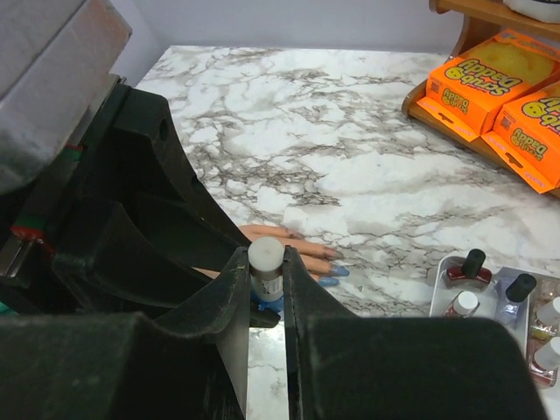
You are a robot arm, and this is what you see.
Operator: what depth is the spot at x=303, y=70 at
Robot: Approx. 0.638 m
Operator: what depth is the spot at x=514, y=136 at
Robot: Approx. 0.398 m
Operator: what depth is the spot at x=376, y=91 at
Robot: Approx. 0.558 m
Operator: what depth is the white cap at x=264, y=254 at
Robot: Approx. 0.141 m
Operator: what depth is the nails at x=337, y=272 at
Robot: Approx. 0.410 m
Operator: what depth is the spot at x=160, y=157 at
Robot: Approx. 0.120 m
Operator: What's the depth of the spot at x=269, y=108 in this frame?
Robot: Approx. 0.605 m
